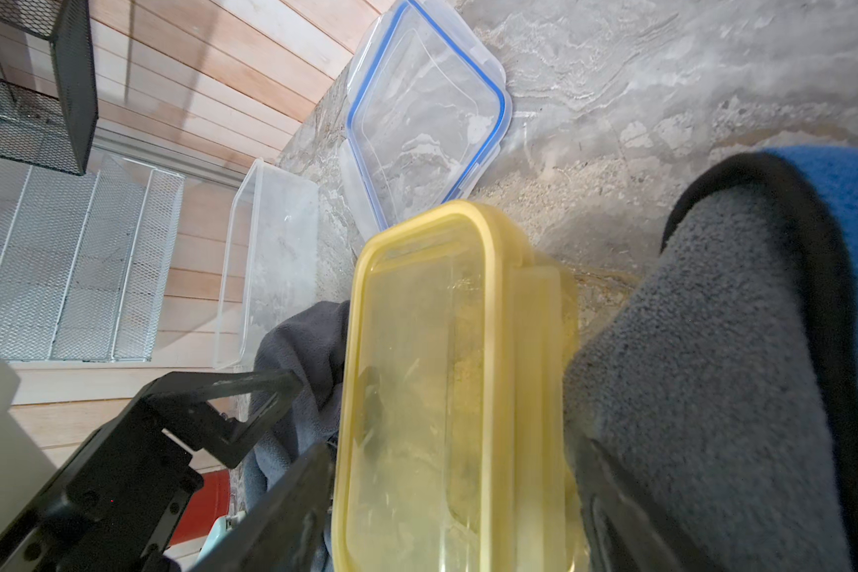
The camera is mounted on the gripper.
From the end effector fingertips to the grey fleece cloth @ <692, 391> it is 2.6 inches.
